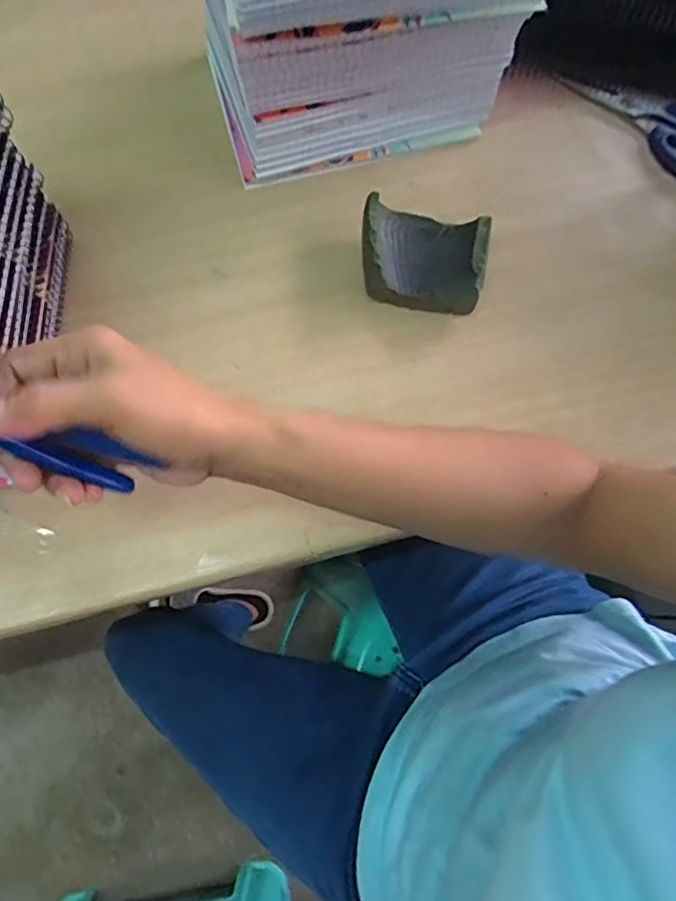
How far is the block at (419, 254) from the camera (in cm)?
41.3
